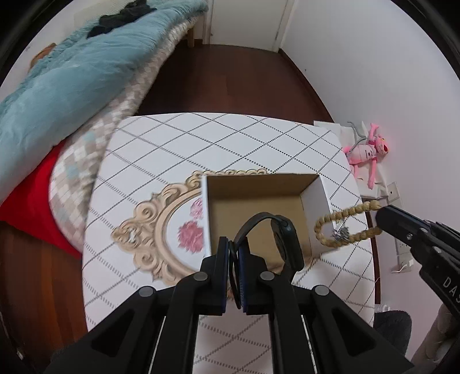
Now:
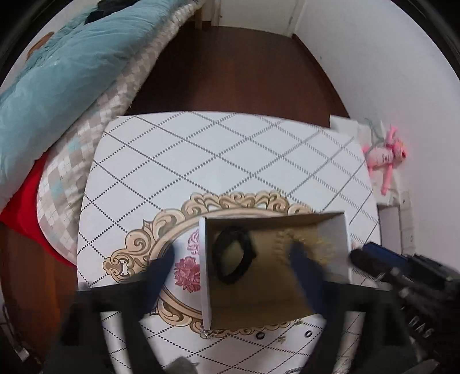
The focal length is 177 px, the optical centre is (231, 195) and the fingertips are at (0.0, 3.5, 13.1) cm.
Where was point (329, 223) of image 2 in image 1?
[309, 190]
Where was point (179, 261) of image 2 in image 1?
[183, 225]
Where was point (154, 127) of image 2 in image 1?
[161, 124]
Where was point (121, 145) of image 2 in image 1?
[132, 137]
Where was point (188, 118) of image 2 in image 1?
[189, 117]
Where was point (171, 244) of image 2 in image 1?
[176, 211]
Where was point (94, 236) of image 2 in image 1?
[105, 210]
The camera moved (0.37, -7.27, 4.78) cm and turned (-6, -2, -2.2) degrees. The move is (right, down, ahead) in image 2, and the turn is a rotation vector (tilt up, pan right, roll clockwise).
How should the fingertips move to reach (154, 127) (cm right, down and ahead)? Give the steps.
Same point in image 1: (161, 124)
Lens distortion: too large to triangulate
Depth: about 27.4 cm
Right of the camera: about -13.6 cm
Down from the camera: about -12.0 cm
Offset = (right, down, depth) - fingertips = (-13.6, -12.0, 27.4) - (0.0, 3.5, 13.1) = (-13.6, -15.5, 14.3) cm
Between the fingers? no
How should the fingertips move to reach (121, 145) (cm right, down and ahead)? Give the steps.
Same point in image 1: (132, 137)
Lens distortion: too large to triangulate
Depth: about 25.7 cm
Right of the camera: about -19.3 cm
Down from the camera: about -8.8 cm
Offset = (right, down, depth) - fingertips = (-19.3, -8.8, 25.7) - (0.0, 3.5, 13.1) = (-19.3, -12.3, 12.6) cm
Between the fingers? no
